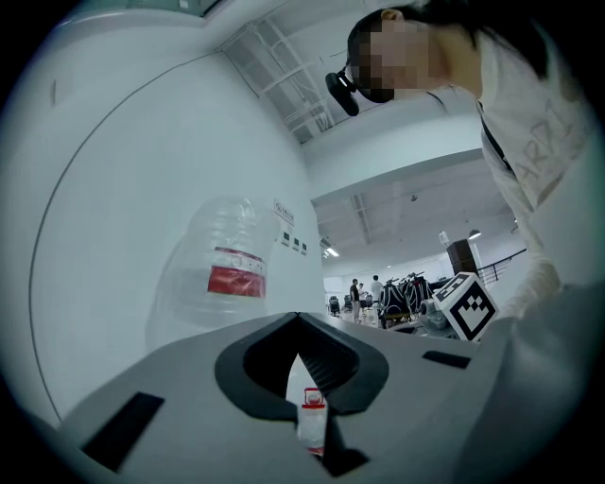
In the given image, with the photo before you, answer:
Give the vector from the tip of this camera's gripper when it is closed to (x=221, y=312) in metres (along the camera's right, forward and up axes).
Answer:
(-0.183, 0.160, -0.102)

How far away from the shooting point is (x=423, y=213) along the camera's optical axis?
3632 millimetres

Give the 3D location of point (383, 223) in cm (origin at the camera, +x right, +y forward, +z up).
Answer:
(264.6, 422.2, 59.3)

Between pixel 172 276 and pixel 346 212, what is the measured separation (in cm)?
395.3

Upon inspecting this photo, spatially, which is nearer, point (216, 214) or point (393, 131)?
point (216, 214)

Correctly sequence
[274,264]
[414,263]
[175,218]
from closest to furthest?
[175,218]
[274,264]
[414,263]

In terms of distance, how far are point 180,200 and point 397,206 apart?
4447 mm

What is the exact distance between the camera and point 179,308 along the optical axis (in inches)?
9.77

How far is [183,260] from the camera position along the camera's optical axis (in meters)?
0.296

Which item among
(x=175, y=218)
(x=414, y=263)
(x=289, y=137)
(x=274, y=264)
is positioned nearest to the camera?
(x=175, y=218)

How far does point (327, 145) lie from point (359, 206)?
6.962 feet

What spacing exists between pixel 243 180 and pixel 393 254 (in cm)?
565.8

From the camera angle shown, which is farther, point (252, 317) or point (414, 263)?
point (414, 263)

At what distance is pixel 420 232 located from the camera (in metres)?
4.395

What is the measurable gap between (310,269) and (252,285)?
97.3cm

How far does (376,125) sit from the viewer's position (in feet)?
5.106

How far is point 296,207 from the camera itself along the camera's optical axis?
1.312 m

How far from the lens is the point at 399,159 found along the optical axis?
131.5 centimetres

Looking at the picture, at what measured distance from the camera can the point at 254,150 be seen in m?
0.909

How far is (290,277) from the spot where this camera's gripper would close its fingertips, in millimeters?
867

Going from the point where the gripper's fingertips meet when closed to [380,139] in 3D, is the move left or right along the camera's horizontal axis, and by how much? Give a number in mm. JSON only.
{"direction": "right", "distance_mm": 1026}

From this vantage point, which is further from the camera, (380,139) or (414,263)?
(414,263)

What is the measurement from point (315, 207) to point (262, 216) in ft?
5.058

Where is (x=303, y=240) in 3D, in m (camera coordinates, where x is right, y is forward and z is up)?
(0.022, 1.293, 0.012)

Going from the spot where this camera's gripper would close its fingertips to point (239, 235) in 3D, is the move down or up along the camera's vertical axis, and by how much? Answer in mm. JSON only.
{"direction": "up", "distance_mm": 69}

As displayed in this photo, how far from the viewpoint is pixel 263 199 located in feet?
2.887

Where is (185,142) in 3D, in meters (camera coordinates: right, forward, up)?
(-0.503, 0.441, 0.435)
